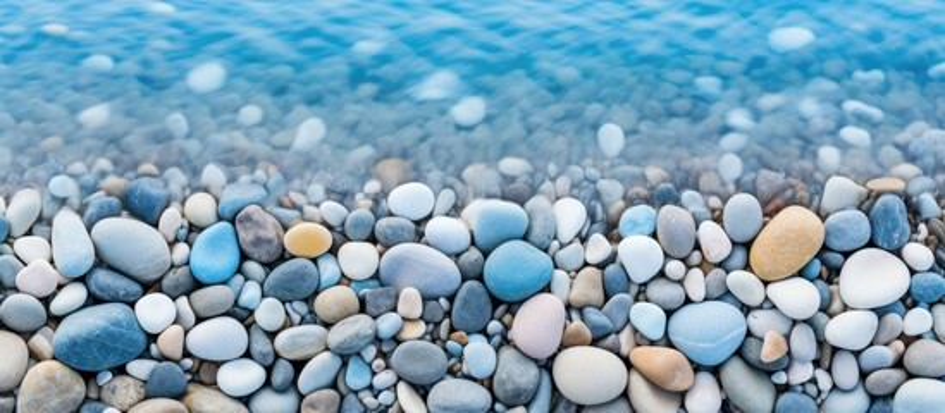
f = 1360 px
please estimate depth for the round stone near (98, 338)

Roughly 83.8 centimetres

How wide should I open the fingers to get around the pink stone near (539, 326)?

Roughly 3.2 centimetres

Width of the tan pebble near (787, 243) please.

Roughly 3.6 centimetres

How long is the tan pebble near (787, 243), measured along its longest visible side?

Roughly 5.5 centimetres

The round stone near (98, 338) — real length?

Roughly 5.6 centimetres

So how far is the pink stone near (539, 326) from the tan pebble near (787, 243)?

Roughly 17.3 centimetres

